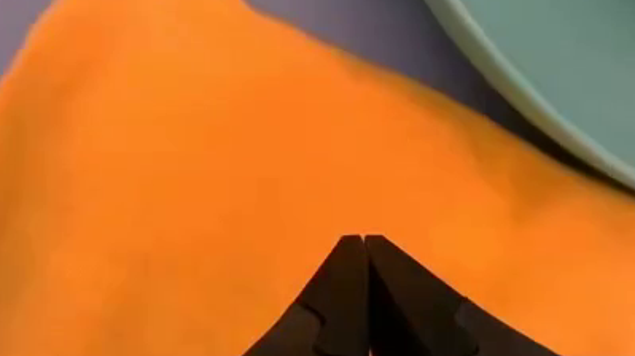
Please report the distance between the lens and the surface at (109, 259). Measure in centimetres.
Roughly 11.3cm.

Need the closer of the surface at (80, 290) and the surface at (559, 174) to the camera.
The surface at (80, 290) sits closer.

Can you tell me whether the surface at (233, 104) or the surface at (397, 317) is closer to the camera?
The surface at (397, 317), by the look of it.

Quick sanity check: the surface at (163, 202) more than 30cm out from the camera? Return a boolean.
False

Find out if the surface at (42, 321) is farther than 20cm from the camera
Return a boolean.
False

